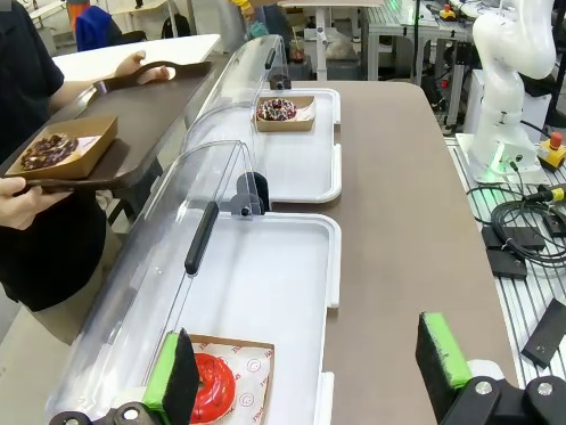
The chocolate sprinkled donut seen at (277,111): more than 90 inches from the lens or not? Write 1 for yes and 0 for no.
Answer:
0
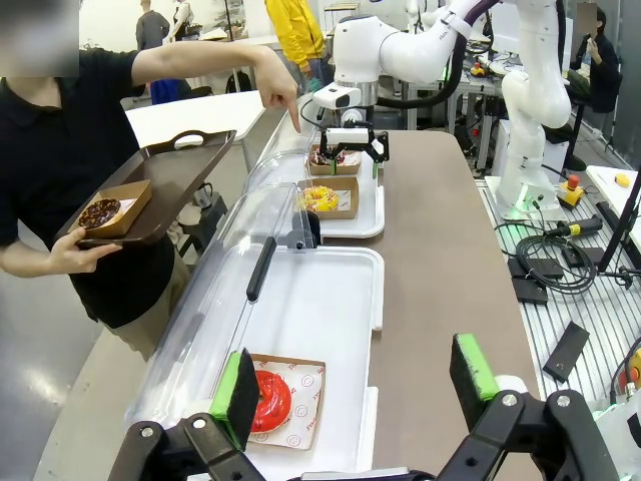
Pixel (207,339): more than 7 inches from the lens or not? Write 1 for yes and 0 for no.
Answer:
1
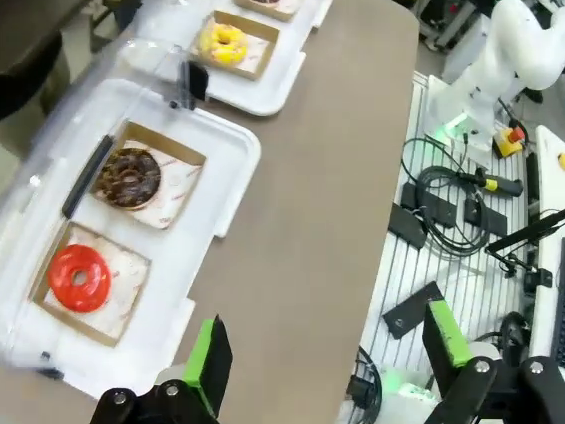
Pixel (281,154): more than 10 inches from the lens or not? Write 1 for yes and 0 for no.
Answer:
1
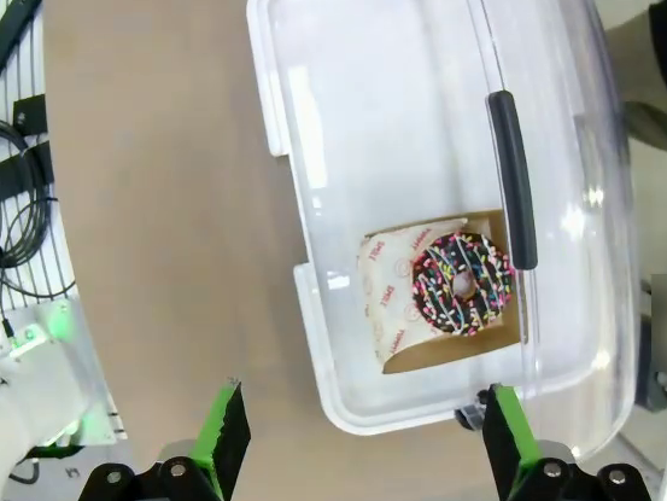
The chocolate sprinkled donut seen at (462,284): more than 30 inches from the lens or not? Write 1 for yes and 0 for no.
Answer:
0
